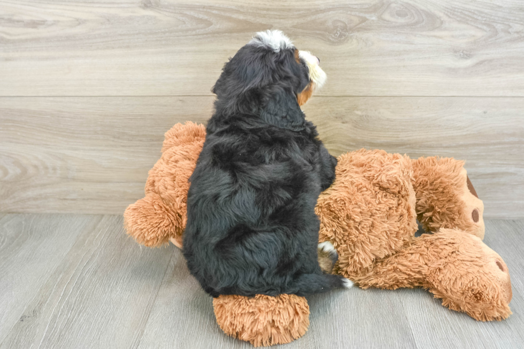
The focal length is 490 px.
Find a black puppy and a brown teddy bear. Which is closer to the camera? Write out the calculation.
Black puppy: pixel (260, 178), depth: about 54.2 cm
Brown teddy bear: pixel (354, 234), depth: about 60.1 cm
Comparison: 54.2 < 60.1
Closer to the camera: black puppy
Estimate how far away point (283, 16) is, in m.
0.686
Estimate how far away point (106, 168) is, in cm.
80.2
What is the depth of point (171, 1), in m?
0.692
